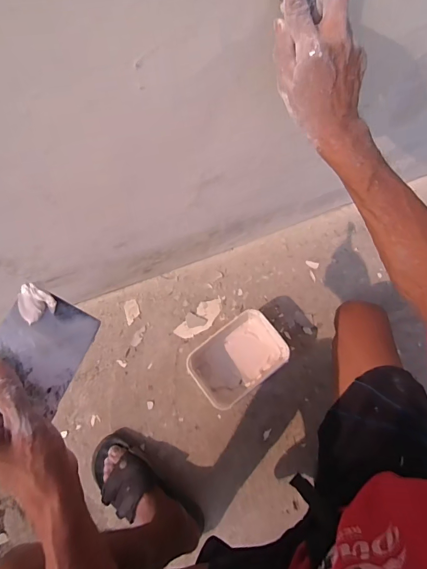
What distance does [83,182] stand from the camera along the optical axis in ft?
1.644

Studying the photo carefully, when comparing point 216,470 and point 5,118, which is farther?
point 216,470

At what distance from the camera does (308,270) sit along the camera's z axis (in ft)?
2.914

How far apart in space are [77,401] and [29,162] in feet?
1.865

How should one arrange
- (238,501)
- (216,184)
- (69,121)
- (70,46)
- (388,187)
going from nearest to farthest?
(70,46)
(388,187)
(69,121)
(216,184)
(238,501)

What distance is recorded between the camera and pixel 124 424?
2.625 feet

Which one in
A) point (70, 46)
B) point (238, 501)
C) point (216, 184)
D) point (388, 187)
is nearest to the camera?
point (70, 46)

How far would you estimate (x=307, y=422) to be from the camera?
80.2 centimetres

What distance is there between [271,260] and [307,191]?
19.7cm

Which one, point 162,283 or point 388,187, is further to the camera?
point 162,283

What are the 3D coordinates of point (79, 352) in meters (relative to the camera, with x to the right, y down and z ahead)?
(-0.127, 0.064, 0.347)

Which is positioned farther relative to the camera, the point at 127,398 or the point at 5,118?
the point at 127,398

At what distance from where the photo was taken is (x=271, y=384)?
82.1 cm

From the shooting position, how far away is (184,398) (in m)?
0.820

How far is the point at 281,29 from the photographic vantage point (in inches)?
13.88

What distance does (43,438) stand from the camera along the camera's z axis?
284mm

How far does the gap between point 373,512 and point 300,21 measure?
45.9cm

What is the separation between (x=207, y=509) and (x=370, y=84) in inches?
33.10

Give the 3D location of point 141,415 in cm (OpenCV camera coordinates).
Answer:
(-16.0, 29.0, 80.6)

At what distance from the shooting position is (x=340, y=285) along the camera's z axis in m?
0.876

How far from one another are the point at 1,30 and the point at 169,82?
157 mm

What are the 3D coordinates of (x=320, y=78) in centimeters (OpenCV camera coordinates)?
(9.8, -18.8, 33.2)

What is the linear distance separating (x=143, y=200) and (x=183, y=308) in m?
0.352
